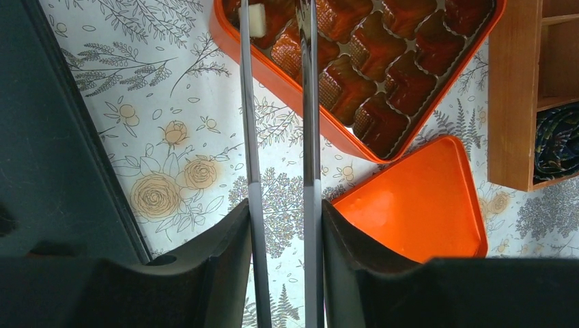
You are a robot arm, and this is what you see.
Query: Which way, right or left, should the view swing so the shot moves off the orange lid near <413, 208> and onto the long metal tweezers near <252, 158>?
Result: left
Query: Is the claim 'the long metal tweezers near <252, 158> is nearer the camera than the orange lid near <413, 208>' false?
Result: no
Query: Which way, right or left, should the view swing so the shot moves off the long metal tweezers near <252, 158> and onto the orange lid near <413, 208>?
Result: right
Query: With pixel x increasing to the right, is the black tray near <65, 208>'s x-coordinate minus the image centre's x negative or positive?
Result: negative
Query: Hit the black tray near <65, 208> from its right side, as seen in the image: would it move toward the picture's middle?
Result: no
